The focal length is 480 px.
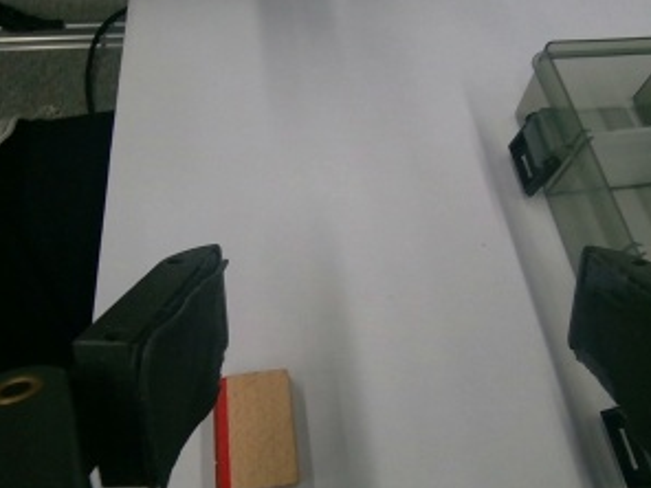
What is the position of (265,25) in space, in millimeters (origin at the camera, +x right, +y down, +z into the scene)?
(-32, -117, 257)

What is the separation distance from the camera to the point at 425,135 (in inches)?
8.84

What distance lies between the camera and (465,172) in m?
0.215

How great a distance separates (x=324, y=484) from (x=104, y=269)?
11.6cm

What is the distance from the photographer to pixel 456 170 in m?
0.216

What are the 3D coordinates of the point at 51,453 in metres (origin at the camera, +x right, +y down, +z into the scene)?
(-0.029, 0.023, 0.053)

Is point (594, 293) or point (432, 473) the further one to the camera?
point (432, 473)

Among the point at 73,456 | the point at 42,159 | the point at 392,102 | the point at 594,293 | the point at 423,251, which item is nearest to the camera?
the point at 73,456

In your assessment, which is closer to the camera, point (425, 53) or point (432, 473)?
point (432, 473)

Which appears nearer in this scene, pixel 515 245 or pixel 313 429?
pixel 313 429

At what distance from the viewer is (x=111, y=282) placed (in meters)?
0.191

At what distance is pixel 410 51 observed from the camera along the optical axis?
249 mm

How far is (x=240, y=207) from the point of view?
207 millimetres

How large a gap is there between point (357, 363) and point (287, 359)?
0.085ft

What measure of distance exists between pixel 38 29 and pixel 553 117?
1.307m

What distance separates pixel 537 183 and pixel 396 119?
73 millimetres

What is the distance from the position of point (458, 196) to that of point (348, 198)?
1.93 inches

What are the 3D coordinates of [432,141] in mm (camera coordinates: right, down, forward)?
(51, -48, 223)

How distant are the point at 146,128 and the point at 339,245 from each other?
4.20 inches

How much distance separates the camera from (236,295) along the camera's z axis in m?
0.189

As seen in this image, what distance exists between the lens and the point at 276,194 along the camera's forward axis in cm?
20.9

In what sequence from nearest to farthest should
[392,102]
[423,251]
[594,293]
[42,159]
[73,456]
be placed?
[73,456] → [594,293] → [423,251] → [392,102] → [42,159]

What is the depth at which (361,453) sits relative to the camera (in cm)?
16.3
